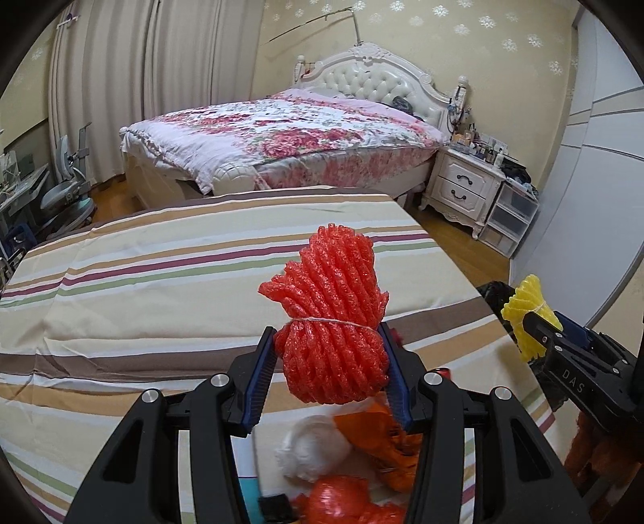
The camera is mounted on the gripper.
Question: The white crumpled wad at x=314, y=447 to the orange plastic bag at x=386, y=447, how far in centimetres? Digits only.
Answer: 4.7

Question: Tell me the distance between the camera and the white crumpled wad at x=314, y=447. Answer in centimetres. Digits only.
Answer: 11.5

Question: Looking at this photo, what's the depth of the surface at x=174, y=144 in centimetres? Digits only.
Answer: 59.0

